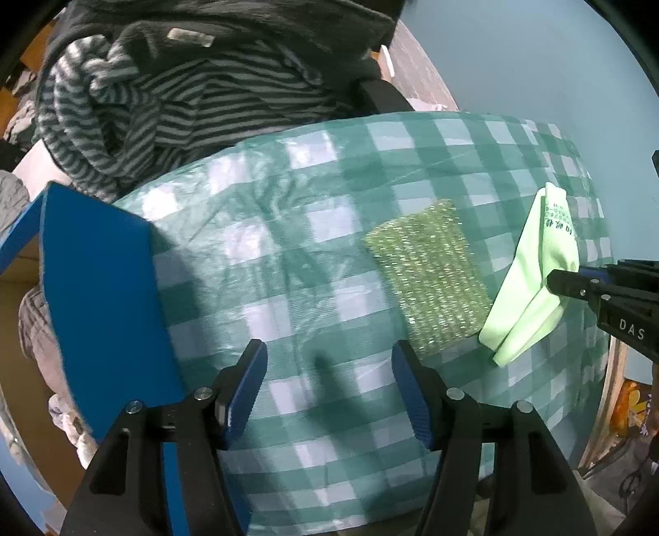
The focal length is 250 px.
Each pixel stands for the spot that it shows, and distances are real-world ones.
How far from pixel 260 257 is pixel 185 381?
121 millimetres

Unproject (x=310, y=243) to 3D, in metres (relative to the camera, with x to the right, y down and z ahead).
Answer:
(-0.013, -0.024, 0.178)

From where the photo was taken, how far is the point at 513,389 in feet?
0.600

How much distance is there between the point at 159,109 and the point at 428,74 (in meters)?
0.731

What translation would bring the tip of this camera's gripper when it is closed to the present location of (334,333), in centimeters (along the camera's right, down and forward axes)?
(0.5, 0.5, 4.7)

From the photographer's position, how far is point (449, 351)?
0.596ft

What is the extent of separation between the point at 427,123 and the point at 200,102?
31.0 centimetres

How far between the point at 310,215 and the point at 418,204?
0.277 ft

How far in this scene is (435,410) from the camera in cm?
6.8

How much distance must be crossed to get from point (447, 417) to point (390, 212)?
0.490ft

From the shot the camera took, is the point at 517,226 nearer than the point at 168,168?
Yes

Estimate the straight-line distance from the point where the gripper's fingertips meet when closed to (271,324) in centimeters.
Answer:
6.0

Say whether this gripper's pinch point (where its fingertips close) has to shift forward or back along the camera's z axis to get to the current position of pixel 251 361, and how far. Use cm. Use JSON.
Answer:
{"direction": "back", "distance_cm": 3.4}

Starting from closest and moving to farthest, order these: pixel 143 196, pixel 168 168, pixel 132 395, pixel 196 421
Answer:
1. pixel 196 421
2. pixel 132 395
3. pixel 143 196
4. pixel 168 168

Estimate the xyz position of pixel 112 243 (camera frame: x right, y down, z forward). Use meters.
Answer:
(-0.143, -0.023, 0.122)

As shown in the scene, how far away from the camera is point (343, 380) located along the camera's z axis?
176 millimetres

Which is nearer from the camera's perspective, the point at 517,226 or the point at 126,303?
the point at 126,303

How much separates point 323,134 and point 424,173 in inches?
3.47

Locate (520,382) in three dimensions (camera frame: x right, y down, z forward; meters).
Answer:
(0.193, 0.105, 0.183)

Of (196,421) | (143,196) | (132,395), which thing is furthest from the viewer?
(143,196)

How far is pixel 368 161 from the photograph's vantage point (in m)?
0.183

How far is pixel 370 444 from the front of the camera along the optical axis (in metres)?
0.176

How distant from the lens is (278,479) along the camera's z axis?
0.558 feet

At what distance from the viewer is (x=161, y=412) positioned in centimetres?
6.6

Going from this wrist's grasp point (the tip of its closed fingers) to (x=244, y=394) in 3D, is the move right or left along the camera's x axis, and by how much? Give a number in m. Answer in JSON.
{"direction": "left", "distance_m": 0.030}

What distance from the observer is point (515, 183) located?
0.190 m

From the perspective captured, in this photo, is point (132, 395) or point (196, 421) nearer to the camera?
point (196, 421)
